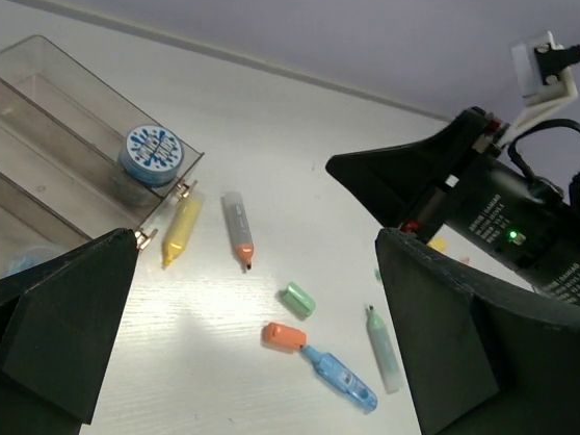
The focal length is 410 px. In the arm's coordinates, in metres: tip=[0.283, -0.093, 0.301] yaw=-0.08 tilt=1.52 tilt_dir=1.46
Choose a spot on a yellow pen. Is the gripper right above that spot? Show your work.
Yellow pen: at (177, 237)
Going straight down, the gripper lands at: (115, 379)
Gap right in the image ≈ 0.034 m
Gap up in the image ≈ 0.147 m
Image right, in the arm's axes = (cos(yaw), sin(yaw)) = (cos(-0.08), sin(-0.08)) = (0.997, -0.080)
Image up, in the arm's axes = (-sin(yaw), cos(yaw)) = (0.080, 0.997)
Move = gap right × image right + gap up × image up = 0.034 × (0.997, -0.080) + 0.147 × (0.080, 0.997) = (0.046, 0.144) m
Goal = tip + move = (0.283, -0.093) + (0.046, 0.144) = (0.329, 0.051) m
Length of the move = √(0.046² + 0.144²) = 0.151 m
Lined up (within 0.02 m)? 0.151 ≥ 0.02, so no
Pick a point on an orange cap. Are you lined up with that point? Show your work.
Orange cap: at (285, 336)
Going straight down, the gripper lands at: (115, 379)
Gap right in the image ≈ 0.167 m
Gap up in the image ≈ 0.056 m
Image right, in the arm's axes = (cos(yaw), sin(yaw)) = (cos(-0.08), sin(-0.08)) = (0.997, -0.080)
Image up, in the arm's axes = (-sin(yaw), cos(yaw)) = (0.080, 0.997)
Move = gap right × image right + gap up × image up = 0.167 × (0.997, -0.080) + 0.056 × (0.080, 0.997) = (0.171, 0.042) m
Goal = tip + move = (0.283, -0.093) + (0.171, 0.042) = (0.454, -0.051) m
Length of the move = √(0.171² + 0.042²) = 0.176 m
Lined up (within 0.02 m)? 0.176 ≥ 0.02, so no
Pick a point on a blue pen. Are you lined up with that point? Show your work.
Blue pen: at (328, 367)
Going straight down, the gripper lands at: (115, 379)
Gap right in the image ≈ 0.225 m
Gap up in the image ≈ 0.029 m
Image right, in the arm's axes = (cos(yaw), sin(yaw)) = (cos(-0.08), sin(-0.08)) = (0.997, -0.080)
Image up, in the arm's axes = (-sin(yaw), cos(yaw)) = (0.080, 0.997)
Move = gap right × image right + gap up × image up = 0.225 × (0.997, -0.080) + 0.029 × (0.080, 0.997) = (0.227, 0.011) m
Goal = tip + move = (0.283, -0.093) + (0.227, 0.011) = (0.510, -0.082) m
Length of the move = √(0.227² + 0.011²) = 0.227 m
Lined up (within 0.02 m)? 0.227 ≥ 0.02, so no
